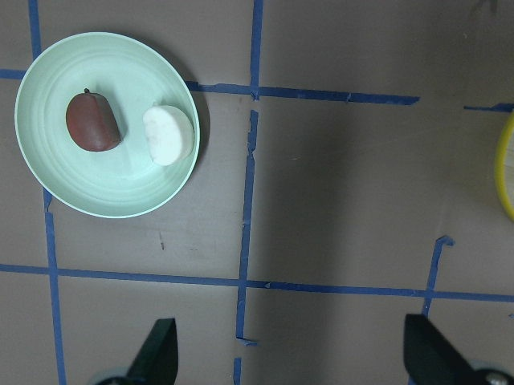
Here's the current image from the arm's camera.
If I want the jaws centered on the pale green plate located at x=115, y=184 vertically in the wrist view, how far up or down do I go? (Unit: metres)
up by 0.037 m

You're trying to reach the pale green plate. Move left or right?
left

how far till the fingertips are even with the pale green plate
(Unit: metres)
0.286 m

